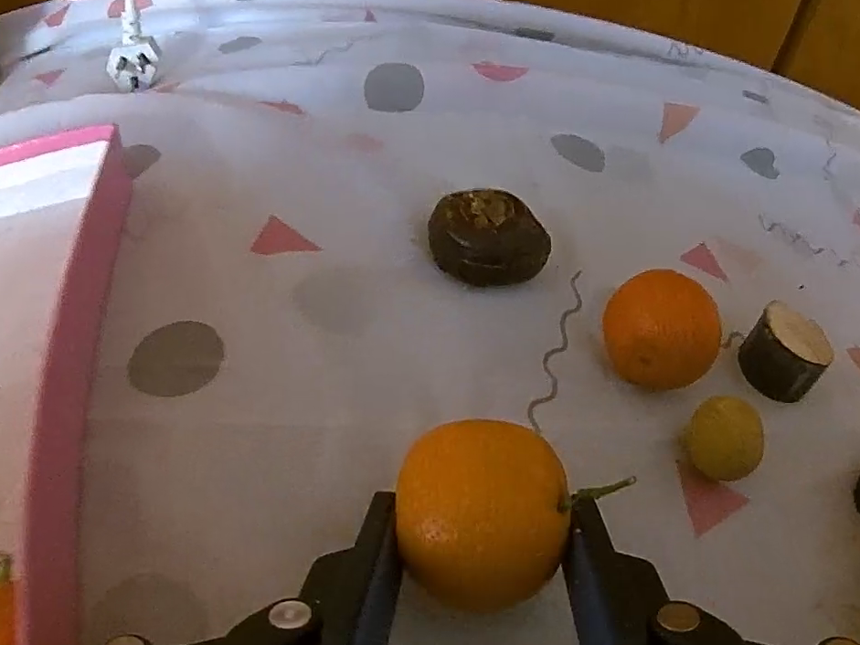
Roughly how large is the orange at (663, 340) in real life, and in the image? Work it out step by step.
True span: about 3.8 cm
Edges: (653, 270), (670, 388)
Span in pixels = sqrt((670 - 653)^2 + (388 - 270)^2) = 119 px
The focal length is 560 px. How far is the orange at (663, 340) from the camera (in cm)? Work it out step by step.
Depth = focal length * true span / span in pixels = 560 * 3.8 / 119 = 17.9 cm
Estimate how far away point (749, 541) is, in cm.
15.1
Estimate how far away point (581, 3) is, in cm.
38.0
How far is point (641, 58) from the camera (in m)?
0.389
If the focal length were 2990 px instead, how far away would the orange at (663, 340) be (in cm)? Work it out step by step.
Depth = focal length * true span / span in pixels = 2990 * 3.8 / 119 = 95.5 cm
